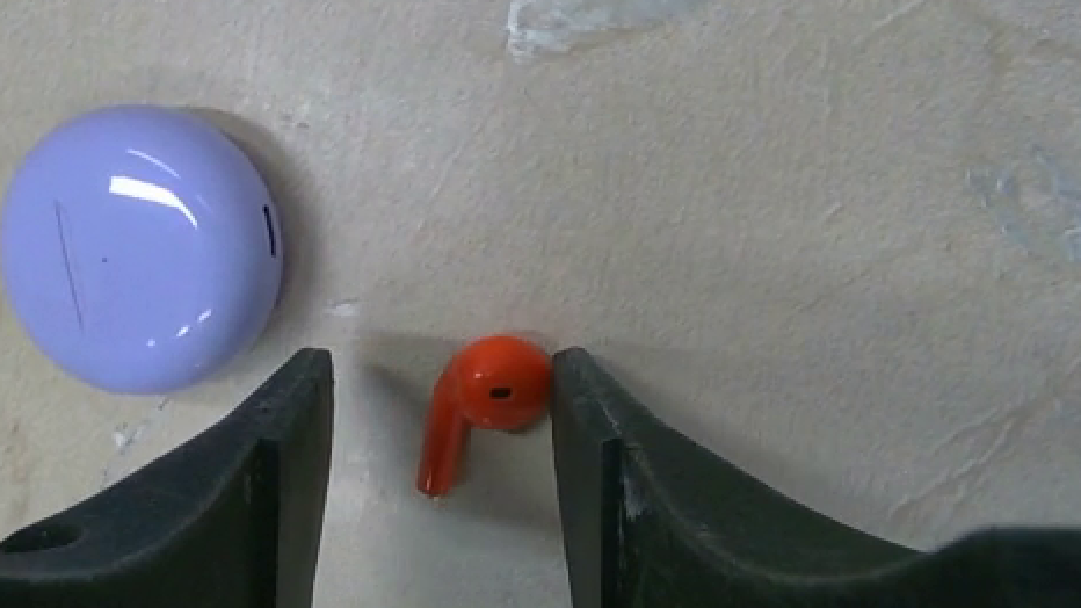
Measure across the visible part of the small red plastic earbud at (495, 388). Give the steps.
Actual size ≈ 2.7 cm
Opposite edges: (423, 446), (541, 351)
Size in the image = √((541 − 423)² + (446 − 351)²) = 151 px
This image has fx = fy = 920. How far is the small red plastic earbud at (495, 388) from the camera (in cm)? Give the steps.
Depth = focal length × actual size / size in the image = 920 × 2.7 / 151 = 16.5 cm
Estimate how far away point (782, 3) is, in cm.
13.7
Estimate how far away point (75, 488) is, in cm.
18.0
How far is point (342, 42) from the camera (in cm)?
15.4
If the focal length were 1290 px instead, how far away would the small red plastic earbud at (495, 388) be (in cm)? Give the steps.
Depth = focal length × actual size / size in the image = 1290 × 2.7 / 151 = 23.1 cm
